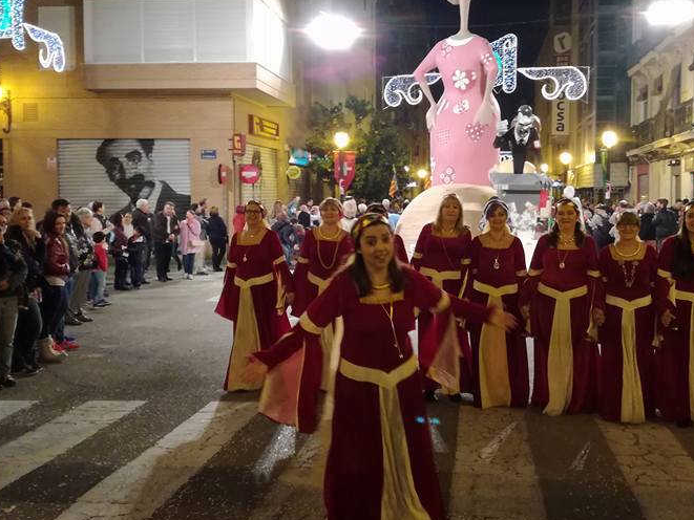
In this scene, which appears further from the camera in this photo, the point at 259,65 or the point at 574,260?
the point at 259,65

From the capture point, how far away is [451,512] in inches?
178

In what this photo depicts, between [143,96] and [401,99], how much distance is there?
10.8 meters

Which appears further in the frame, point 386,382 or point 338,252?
point 338,252

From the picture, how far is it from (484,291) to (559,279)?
702 millimetres

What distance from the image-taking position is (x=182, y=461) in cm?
550

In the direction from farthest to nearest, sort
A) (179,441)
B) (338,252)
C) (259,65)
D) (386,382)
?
(259,65) → (338,252) → (179,441) → (386,382)

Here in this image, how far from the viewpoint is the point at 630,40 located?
123ft

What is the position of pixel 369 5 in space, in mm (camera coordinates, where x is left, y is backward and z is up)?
(-1367, -46268, 15791)

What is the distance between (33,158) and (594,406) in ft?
70.5

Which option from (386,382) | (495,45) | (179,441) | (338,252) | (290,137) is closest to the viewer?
(386,382)

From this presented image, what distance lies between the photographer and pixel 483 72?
10726 millimetres

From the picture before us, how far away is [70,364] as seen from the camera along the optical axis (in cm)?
887

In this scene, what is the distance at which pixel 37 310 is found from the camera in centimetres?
837

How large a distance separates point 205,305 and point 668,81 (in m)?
22.7

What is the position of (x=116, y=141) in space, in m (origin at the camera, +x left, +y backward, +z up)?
(7.06, -23.71, 3.68)

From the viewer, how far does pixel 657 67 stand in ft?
98.1

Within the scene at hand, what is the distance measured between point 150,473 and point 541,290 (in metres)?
3.37

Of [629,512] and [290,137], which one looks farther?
[290,137]

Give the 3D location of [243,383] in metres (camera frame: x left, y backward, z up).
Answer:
(0.56, -4.21, -0.67)

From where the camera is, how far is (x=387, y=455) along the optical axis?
13.0ft

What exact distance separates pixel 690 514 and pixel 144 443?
387 cm

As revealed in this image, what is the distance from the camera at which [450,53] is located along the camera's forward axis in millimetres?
10802
